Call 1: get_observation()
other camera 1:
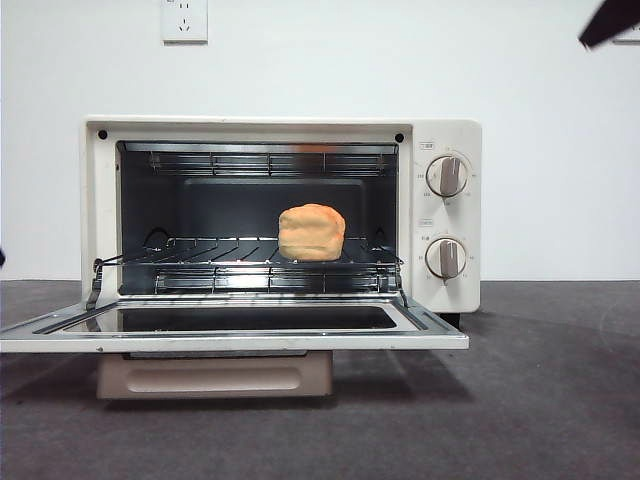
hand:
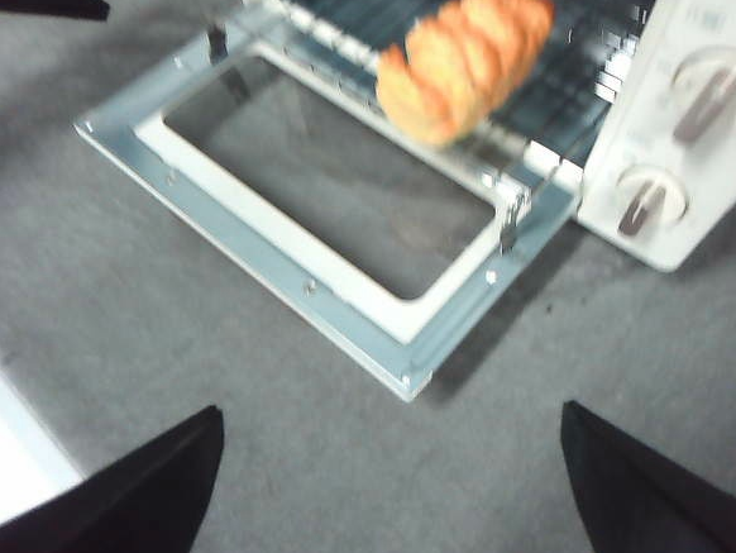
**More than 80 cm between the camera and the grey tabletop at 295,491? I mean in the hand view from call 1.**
No.

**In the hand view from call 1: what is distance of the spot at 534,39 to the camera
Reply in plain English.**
The image puts the spot at 534,39 at a depth of 30.6 cm.

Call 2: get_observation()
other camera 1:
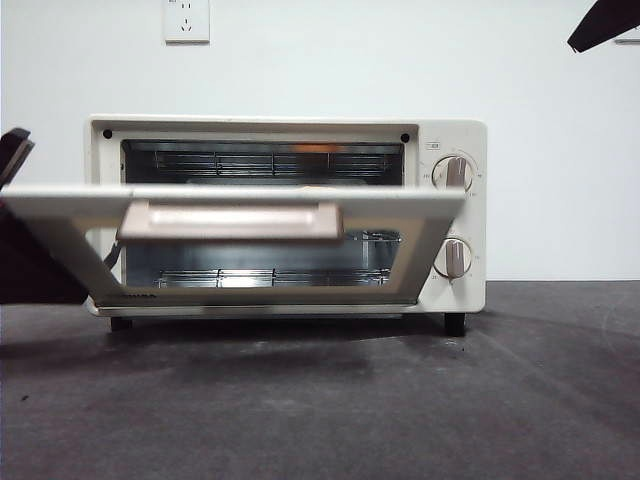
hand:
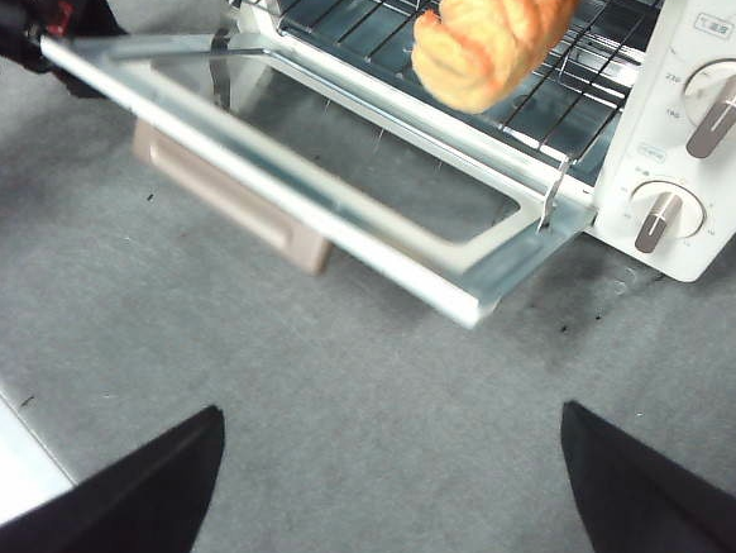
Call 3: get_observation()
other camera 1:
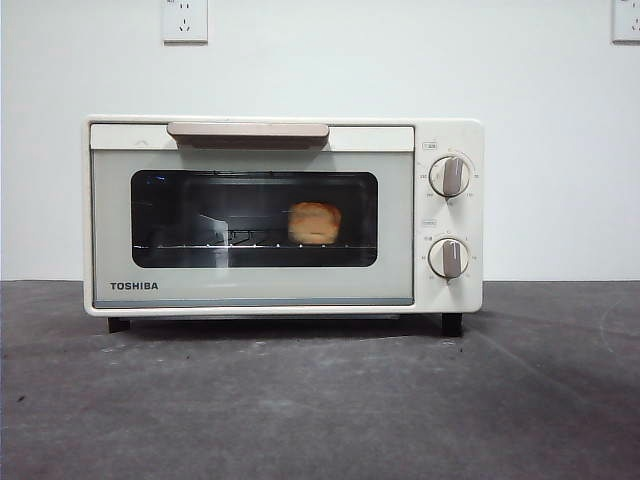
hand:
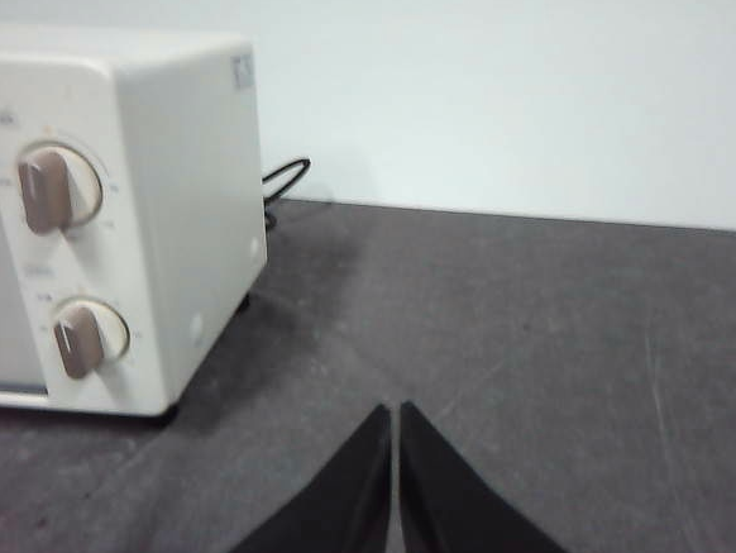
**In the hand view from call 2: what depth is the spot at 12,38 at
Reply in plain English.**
The depth of the spot at 12,38 is 36.9 cm.

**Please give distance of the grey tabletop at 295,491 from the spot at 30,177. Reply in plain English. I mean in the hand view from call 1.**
As the crow flies, the grey tabletop at 295,491 to the spot at 30,177 is 30.0 cm.

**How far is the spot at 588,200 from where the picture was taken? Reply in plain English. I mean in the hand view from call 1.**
The camera's distance to the spot at 588,200 comes out to 33.2 cm.

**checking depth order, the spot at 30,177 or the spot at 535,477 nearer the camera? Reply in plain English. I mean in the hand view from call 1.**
Comparing how far the spot at 30,177 and the spot at 535,477 are from the camera, the nearer is the spot at 535,477.

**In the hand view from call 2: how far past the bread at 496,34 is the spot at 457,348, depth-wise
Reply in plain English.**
The depth offset of the spot at 457,348 relative to the bread at 496,34 is 6.7 cm.

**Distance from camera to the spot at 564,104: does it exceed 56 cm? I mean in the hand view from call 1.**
No.

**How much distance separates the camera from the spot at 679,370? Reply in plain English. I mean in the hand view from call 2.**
The spot at 679,370 appears at a camera distance of 32.6 cm.

